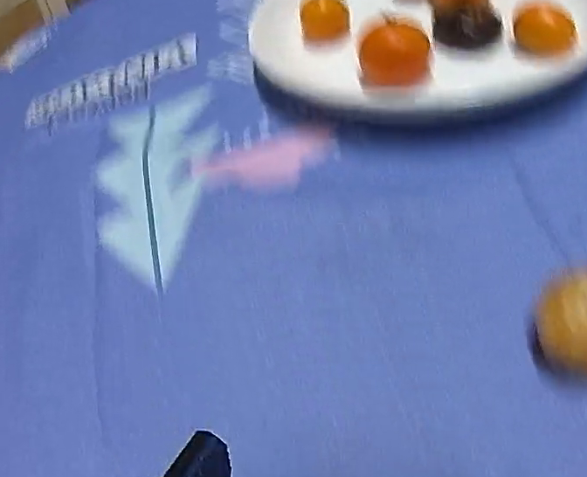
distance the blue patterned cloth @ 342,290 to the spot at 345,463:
0.081 meters
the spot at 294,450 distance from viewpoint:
0.211 meters
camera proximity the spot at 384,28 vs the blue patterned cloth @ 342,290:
The blue patterned cloth @ 342,290
